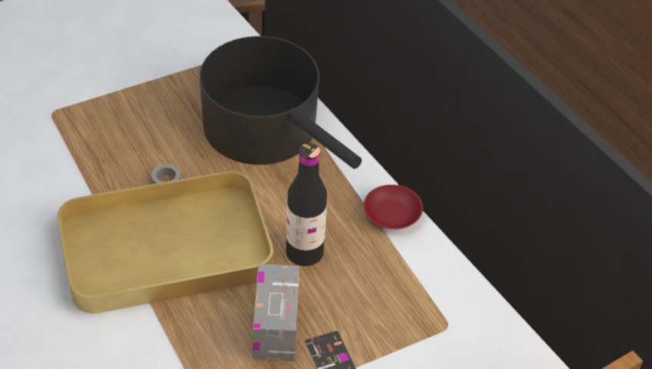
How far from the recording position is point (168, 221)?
2.073 m

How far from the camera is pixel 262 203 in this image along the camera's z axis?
2.112 meters

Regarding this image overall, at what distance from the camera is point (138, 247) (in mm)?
2034

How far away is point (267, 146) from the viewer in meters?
2.137

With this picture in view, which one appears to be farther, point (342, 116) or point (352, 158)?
point (342, 116)

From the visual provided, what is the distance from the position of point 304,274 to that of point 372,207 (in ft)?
0.573

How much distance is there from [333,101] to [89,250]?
2.901 ft

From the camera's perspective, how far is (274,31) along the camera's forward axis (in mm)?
2883

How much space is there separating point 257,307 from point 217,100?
0.518 m

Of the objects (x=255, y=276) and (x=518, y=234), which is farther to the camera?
(x=518, y=234)

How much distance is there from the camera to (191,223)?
207.3 cm

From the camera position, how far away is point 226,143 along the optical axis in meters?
2.152

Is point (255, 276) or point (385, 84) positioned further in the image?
point (385, 84)

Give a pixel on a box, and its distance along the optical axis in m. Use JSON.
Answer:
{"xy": [276, 312], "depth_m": 1.868}

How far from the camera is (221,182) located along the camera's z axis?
6.937 feet

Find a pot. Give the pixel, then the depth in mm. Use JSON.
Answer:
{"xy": [263, 91], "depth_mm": 2285}

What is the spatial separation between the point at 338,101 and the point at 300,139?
0.594 metres

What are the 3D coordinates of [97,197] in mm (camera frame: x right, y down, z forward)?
(-365, 21, 2061)

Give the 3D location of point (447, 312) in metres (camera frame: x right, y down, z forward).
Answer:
(0.186, 0.196, 1.979)
